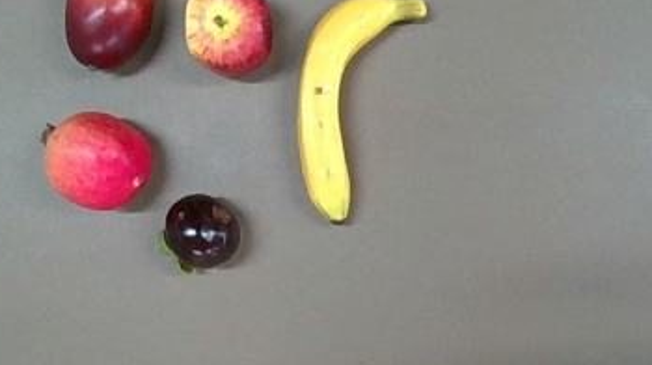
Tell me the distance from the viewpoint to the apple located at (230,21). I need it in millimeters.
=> The depth is 539 mm.
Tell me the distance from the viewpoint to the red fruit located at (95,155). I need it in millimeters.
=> The depth is 547 mm.
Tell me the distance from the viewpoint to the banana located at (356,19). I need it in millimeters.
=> The depth is 565 mm.
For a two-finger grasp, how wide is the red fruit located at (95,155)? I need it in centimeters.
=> The red fruit located at (95,155): about 7.9 cm.
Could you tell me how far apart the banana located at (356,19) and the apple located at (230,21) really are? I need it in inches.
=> About 3.9 in apart.
